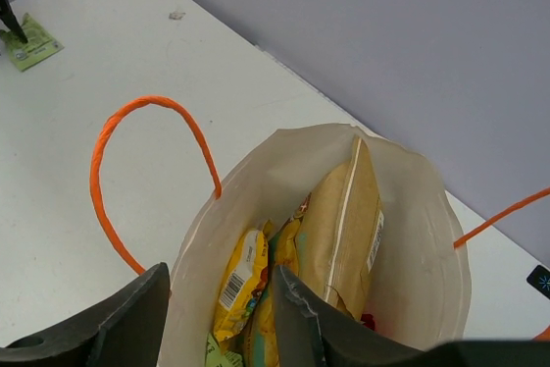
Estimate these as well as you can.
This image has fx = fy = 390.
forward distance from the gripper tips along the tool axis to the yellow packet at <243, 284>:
10.3 cm
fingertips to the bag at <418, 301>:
19.1 cm
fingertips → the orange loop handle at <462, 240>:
18.3 cm
